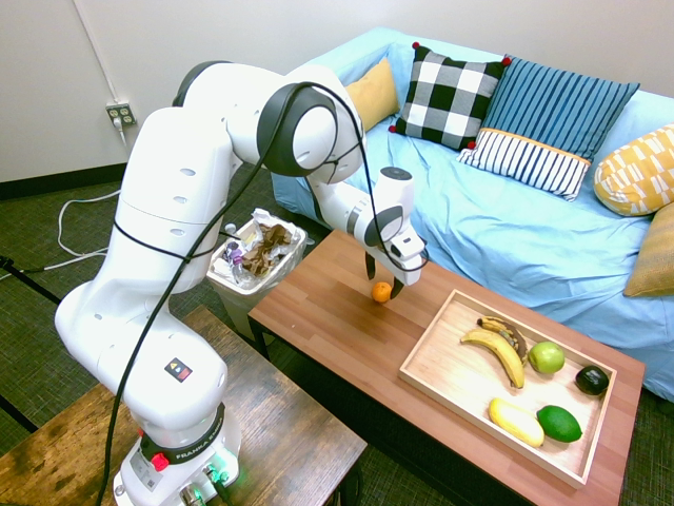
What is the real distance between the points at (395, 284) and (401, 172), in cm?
29.0
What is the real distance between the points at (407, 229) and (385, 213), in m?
0.132
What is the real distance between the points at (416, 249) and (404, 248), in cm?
2.7
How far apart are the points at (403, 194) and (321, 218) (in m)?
0.179
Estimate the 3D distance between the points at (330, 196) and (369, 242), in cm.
12.2
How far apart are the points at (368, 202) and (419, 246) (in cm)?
17.7
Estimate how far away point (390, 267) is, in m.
1.020
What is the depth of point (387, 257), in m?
1.015
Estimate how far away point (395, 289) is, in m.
1.054
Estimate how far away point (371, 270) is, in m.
1.117
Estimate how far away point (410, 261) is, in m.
0.951
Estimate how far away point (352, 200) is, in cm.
86.6
